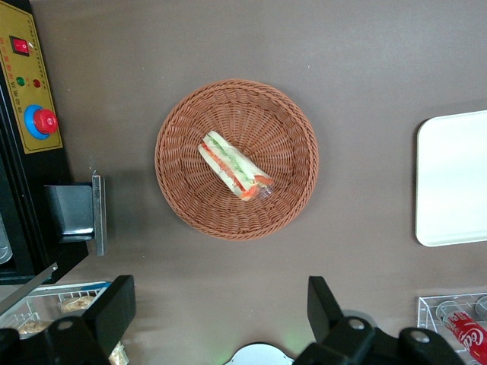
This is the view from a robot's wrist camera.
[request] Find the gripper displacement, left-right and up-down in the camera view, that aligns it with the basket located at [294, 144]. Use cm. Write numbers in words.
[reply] Ten centimetres to the right and six centimetres up
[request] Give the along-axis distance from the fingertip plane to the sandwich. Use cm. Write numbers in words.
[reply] Thirty-three centimetres
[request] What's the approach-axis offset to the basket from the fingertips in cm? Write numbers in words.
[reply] Forty centimetres
